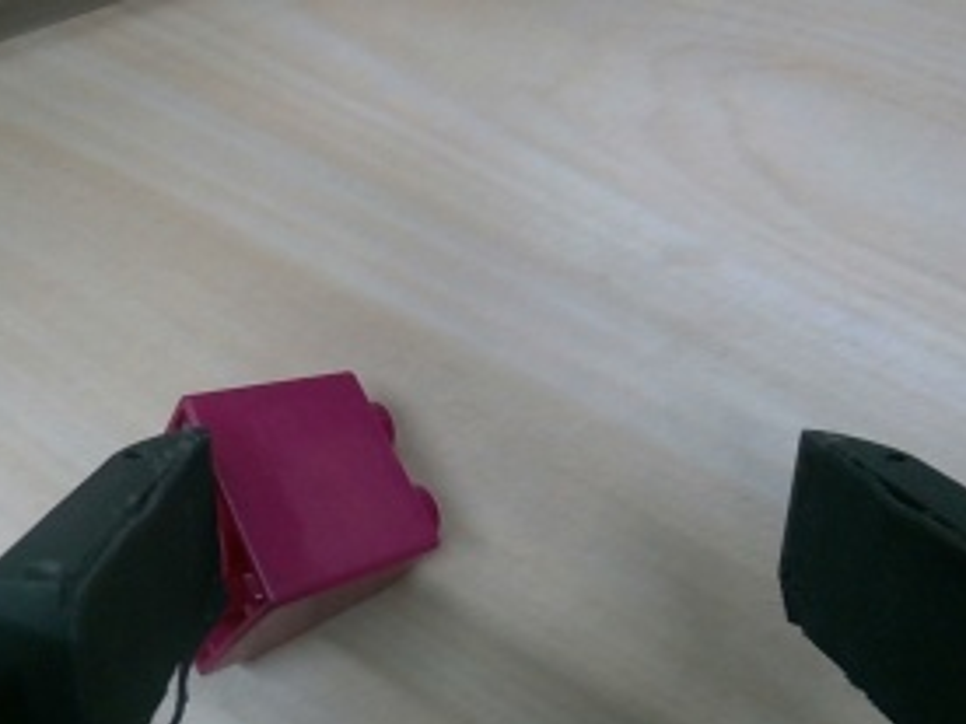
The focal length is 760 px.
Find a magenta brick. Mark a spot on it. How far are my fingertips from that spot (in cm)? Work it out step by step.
Where the fingertips would meet: at (492, 463), depth ≈ 11.2 cm
Magenta brick: at (313, 498), depth ≈ 10.9 cm
Ahead = object depth − fingertip depth = 10.9 − 11.2 = -0.3 cm
Right of the fingertips ≈ -2.6 cm
Down from the fingertips ≈ 0.5 cm
Distance = √(ahead² + right² + down²) = √((-0.3)² + (-2.6)² + 0.5²) = 2.7 cm
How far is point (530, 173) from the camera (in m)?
0.14
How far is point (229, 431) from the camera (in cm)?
9.8
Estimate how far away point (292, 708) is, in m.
0.12
